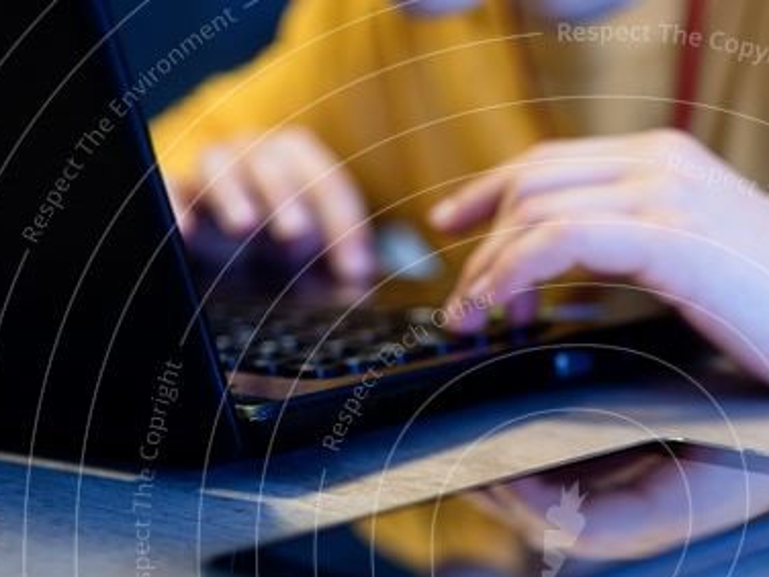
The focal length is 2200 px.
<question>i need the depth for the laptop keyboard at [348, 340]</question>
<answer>80.7cm.</answer>
